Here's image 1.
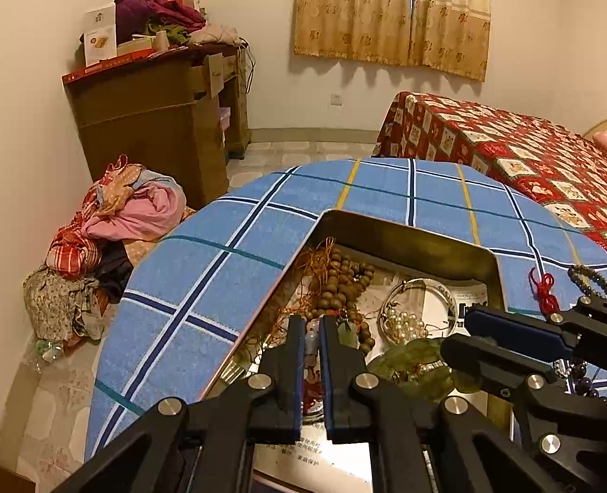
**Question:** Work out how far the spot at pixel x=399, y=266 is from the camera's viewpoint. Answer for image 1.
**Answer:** Approximately 243 mm

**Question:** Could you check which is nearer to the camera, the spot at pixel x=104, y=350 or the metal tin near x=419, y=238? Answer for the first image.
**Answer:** The spot at pixel x=104, y=350

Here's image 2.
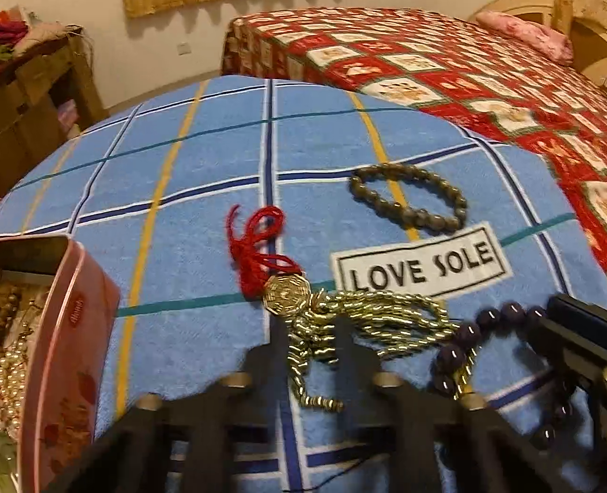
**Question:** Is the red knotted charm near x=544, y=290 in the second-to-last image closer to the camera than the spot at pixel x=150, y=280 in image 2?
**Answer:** No

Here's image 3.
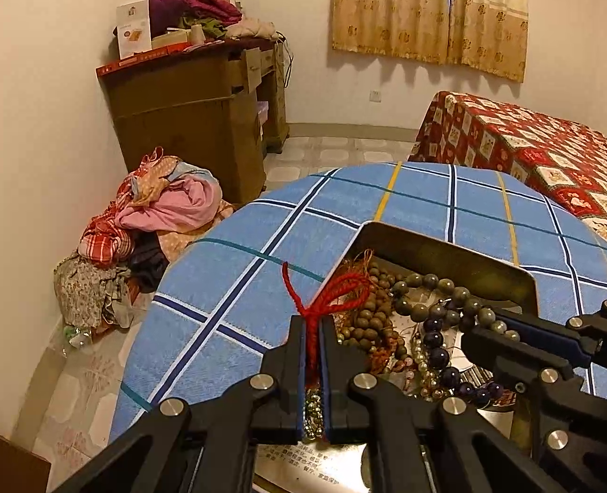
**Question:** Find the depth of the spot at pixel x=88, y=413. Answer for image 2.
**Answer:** Approximately 93 mm

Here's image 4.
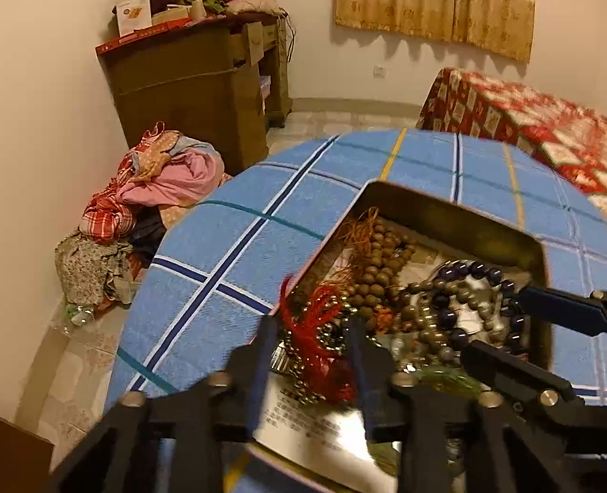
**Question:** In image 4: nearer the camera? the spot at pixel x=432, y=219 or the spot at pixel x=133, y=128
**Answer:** The spot at pixel x=432, y=219

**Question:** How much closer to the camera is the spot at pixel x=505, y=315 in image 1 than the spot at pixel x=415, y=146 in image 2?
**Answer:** 81 mm

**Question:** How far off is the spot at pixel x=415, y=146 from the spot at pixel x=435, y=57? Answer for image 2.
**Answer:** Approximately 364 mm

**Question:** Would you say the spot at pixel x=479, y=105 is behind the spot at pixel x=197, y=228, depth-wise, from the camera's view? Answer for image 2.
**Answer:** Yes

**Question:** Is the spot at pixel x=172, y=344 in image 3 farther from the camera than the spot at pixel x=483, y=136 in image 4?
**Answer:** No

